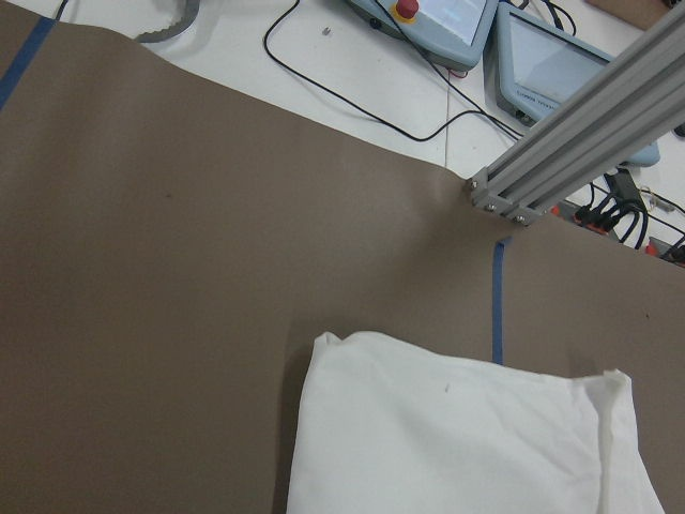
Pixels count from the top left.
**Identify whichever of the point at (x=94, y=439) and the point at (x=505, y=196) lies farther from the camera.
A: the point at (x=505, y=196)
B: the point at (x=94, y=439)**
A: the point at (x=505, y=196)

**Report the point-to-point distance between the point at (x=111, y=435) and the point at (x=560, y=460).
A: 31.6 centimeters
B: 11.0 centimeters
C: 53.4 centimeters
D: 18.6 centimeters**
A: 31.6 centimeters

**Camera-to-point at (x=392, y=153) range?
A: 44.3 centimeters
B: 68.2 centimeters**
A: 44.3 centimeters

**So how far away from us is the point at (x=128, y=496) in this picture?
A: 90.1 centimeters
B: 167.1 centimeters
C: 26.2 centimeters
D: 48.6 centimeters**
C: 26.2 centimeters

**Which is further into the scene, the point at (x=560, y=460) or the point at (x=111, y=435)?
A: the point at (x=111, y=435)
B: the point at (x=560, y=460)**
B: the point at (x=560, y=460)

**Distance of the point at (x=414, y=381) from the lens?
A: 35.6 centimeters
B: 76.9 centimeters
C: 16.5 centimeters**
A: 35.6 centimeters

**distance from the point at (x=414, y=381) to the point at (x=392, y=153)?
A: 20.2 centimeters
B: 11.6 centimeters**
A: 20.2 centimeters

